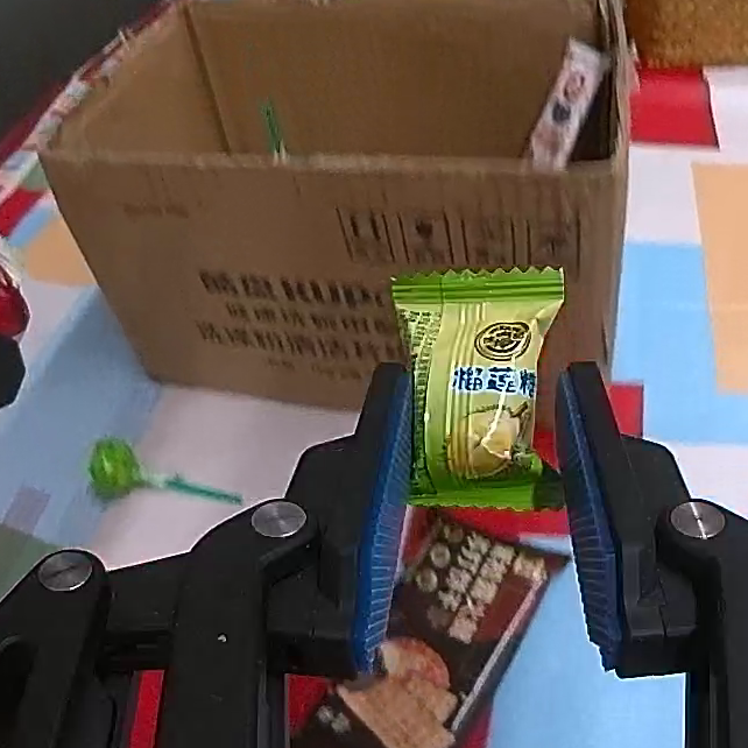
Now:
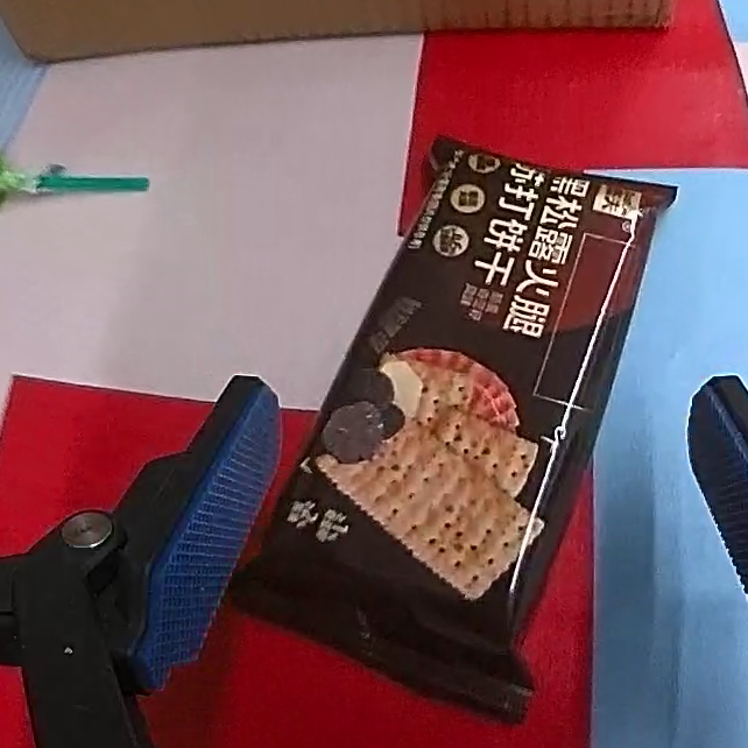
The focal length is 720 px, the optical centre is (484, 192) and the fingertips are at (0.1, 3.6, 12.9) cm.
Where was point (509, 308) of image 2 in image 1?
[454, 623]
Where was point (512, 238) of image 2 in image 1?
[461, 583]
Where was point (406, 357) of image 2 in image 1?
[393, 640]
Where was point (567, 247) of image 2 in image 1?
[494, 592]
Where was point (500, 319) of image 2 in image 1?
[447, 629]
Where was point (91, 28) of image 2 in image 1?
[202, 375]
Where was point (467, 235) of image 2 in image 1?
[436, 578]
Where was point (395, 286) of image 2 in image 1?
[392, 601]
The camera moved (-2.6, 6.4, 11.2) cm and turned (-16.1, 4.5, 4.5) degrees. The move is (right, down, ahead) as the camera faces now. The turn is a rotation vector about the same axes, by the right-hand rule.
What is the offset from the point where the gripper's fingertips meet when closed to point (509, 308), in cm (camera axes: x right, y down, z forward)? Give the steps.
Match in image 1: (454, 623)
Lens distortion: noticeable, but triangulation still works here
Corrected for the turn = (454, 623) rotated by (16.1, -4.5, -4.5) degrees = (426, 387)
Parallax in x = 426 − 509 = -83 px
Pixels from centre = 426 − 484 = -58 px
Depth = (focal length × move right − pixels from centre × move ahead) ÷ parallax = (720 × (-2.6) − (-58) × 11.2) ÷ (-83) = (-1872 − (-649.6)) ÷ (-83) = -1222.4 ÷ (-83) = 14.7 cm
Right of the camera = (x − centre x) × depth ÷ focal length = (509 − 484) × 14.7 ÷ 720 = 0.5 cm
Down from the camera = (y − centre y) × depth ÷ focal length = (308 − 192) × 14.7 ÷ 720 = 2.4 cm
Offset = (right, down, depth) − fingertips = (0.5, 2.4, 14.7) − (0.1, 3.6, 12.9) = (0.4, -1.2, 1.8) cm
Would the fingertips close on that exact spot? no
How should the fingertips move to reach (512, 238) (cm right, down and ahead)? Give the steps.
Match in image 1: (461, 583)
Lens distortion: too large to triangulate
Depth by eye ≈ 15.4 cm
Right of the camera = (x − centre x) × depth ÷ focal length = (512 − 484) × 15.4 ÷ 720 = 0.6 cm
Down from the camera = (y − centre y) × depth ÷ focal length = (238 − 192) × 15.4 ÷ 720 = 1.0 cm
Offset = (right, down, depth) − fingertips = (0.6, 1.0, 15.4) − (0.1, 3.6, 12.9) = (0.5, -2.6, 2.5) cm
Would the fingertips close on that exact spot? no
